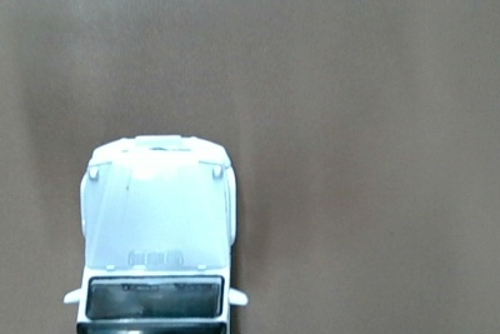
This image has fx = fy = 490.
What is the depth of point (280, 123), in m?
0.174
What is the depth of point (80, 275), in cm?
18.4
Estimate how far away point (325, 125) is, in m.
0.173
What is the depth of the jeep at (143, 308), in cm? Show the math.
Real size ≈ 4.4 cm
Edges: (79, 308), (229, 308)
Size in the image = 229 - 79 = 150 px
Depth = focal length · real size / size in the image = 490 · 4.4 / 150 = 14.4 cm
